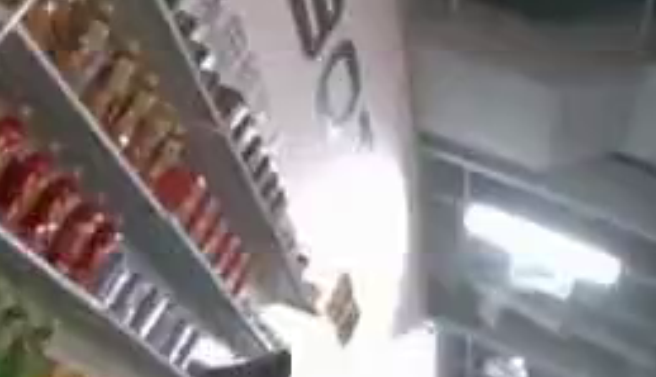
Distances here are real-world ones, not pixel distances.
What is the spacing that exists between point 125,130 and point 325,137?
2459 mm

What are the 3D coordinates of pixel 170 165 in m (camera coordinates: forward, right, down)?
(2.583, -0.456, -0.070)

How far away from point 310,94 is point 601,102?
5.966ft

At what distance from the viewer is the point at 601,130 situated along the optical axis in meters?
5.198

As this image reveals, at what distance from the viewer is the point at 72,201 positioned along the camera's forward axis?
2215mm

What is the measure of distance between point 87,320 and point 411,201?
461.9 centimetres

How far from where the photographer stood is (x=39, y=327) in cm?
233.4

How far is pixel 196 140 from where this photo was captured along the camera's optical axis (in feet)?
9.339

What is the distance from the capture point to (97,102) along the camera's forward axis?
2.074 metres

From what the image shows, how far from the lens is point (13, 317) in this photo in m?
2.214

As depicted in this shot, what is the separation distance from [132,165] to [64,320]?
2.066 feet

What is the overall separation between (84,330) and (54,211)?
76.1cm

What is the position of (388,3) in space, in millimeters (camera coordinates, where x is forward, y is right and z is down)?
(4719, 354, -1045)

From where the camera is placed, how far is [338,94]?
4.554 metres

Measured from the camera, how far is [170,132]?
97.43 inches

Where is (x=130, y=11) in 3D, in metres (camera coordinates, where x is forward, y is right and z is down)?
(2.106, -0.470, -0.431)

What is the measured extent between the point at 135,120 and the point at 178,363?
5.070 feet

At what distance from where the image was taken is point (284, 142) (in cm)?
412.0
